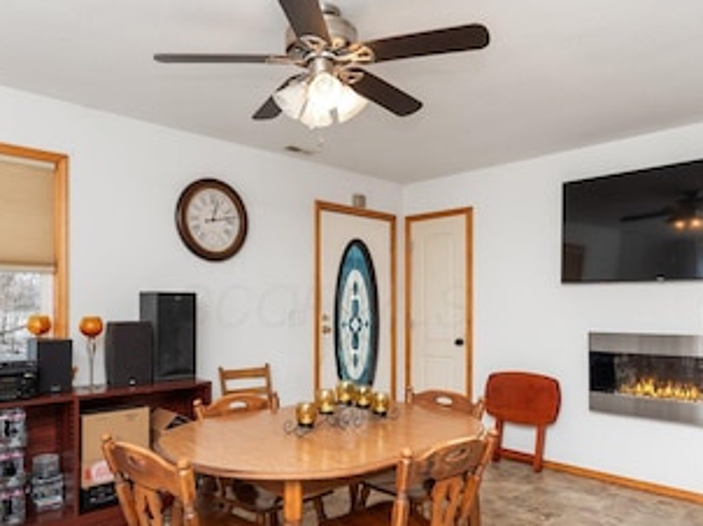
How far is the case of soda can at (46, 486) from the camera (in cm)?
304.9
